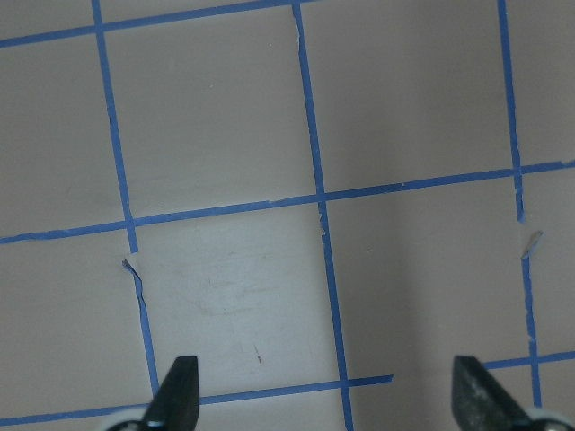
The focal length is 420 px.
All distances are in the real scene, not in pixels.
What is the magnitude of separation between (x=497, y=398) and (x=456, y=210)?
16.74 inches

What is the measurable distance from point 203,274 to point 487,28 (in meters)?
0.46

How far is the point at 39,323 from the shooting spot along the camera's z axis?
1.736ft

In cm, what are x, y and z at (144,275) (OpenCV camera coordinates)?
(-18.5, 7.6, 52.3)

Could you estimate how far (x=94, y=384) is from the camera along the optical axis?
53.5 centimetres

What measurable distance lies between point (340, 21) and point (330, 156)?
161 millimetres

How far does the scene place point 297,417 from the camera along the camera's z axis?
53.4 centimetres

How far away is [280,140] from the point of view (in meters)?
0.51

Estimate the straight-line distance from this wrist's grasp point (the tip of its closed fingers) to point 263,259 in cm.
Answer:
36.2

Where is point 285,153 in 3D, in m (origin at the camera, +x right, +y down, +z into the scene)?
(-0.008, -0.074, 0.509)

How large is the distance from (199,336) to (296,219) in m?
0.19

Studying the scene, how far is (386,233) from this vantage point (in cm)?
51.5

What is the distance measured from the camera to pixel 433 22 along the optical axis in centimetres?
49.6

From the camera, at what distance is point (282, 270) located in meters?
0.52

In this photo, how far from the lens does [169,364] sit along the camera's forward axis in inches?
20.92

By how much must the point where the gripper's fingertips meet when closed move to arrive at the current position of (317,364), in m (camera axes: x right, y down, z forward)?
(0.021, 0.131, 0.368)

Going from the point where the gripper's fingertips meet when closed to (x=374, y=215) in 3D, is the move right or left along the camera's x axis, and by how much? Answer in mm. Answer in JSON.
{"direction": "right", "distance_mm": 90}

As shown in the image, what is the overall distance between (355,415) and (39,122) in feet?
1.77

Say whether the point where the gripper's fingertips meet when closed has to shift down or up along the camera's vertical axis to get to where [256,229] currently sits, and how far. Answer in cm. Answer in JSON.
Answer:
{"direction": "up", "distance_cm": 4.0}

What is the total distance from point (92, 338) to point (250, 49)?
16.27 inches

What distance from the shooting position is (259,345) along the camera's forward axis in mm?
528

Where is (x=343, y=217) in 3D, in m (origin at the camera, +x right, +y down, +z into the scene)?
(0.065, 0.004, 0.514)
